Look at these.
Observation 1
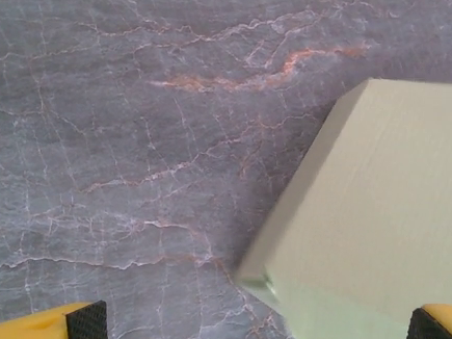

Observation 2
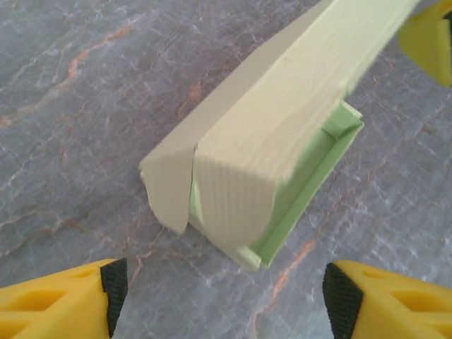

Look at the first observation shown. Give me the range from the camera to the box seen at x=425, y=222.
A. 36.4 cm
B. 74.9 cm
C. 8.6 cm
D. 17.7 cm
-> D. 17.7 cm
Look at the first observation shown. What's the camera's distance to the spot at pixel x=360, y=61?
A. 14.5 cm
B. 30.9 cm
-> B. 30.9 cm
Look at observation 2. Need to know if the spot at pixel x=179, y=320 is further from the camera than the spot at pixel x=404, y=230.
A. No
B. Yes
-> A. No
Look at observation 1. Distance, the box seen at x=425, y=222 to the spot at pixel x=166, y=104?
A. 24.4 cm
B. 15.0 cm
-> B. 15.0 cm
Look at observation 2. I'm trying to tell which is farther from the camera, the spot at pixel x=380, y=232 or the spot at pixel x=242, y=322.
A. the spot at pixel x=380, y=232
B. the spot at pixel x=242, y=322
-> A. the spot at pixel x=380, y=232
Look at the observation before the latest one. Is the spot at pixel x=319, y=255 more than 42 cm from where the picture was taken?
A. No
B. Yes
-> A. No
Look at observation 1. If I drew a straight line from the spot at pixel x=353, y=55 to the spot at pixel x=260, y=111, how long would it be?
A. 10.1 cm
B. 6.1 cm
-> A. 10.1 cm
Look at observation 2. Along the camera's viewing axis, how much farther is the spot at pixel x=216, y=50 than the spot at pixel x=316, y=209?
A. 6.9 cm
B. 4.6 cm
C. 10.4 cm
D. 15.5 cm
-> B. 4.6 cm
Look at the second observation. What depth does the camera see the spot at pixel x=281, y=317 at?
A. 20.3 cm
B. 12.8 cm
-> A. 20.3 cm
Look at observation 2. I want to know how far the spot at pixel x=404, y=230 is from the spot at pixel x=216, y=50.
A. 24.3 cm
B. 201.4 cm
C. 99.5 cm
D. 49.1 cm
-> A. 24.3 cm
